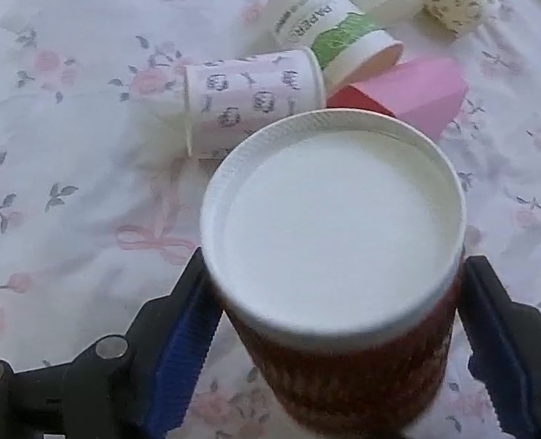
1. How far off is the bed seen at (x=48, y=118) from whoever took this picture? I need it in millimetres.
250 millimeters
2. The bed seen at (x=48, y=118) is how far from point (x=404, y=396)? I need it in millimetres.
246 millimeters
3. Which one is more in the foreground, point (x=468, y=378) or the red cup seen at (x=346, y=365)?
The red cup seen at (x=346, y=365)
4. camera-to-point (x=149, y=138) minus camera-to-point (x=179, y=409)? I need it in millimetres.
180 millimeters
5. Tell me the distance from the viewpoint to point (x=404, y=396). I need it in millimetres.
117 millimeters
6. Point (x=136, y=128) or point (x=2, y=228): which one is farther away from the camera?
Point (x=136, y=128)
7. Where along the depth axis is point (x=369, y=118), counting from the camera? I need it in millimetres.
98 millimeters
